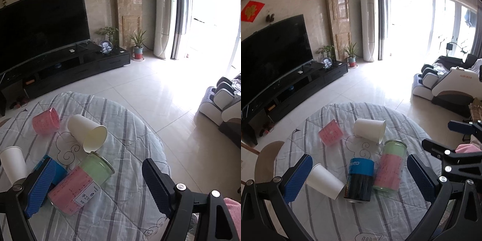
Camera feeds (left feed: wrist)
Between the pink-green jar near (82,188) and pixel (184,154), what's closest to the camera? The pink-green jar near (82,188)
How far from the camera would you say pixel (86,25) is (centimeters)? 140.9 cm
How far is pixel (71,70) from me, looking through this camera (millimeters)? 1504 mm
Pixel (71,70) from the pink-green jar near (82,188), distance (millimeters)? 1577 mm
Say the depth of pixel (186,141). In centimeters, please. 118.7 cm
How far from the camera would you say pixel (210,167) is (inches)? 39.8 in
